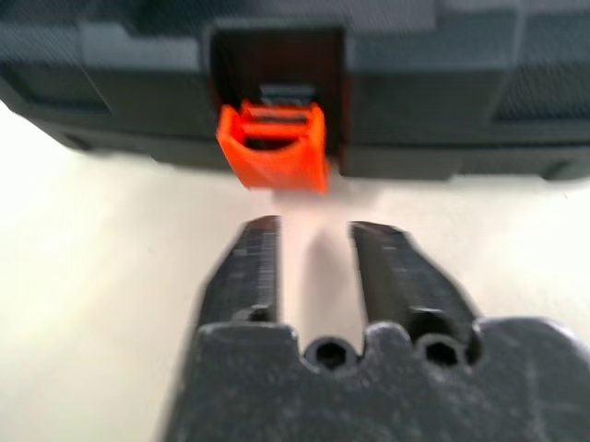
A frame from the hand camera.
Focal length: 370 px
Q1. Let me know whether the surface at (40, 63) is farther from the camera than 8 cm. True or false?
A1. true

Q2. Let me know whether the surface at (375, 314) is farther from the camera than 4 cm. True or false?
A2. true

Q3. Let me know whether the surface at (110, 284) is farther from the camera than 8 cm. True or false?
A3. true

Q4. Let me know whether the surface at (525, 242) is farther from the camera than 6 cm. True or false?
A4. true

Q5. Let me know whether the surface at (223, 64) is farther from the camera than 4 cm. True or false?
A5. true

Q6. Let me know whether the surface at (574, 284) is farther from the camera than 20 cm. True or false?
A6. false

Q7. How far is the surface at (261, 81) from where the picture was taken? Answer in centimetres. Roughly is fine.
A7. 10 cm

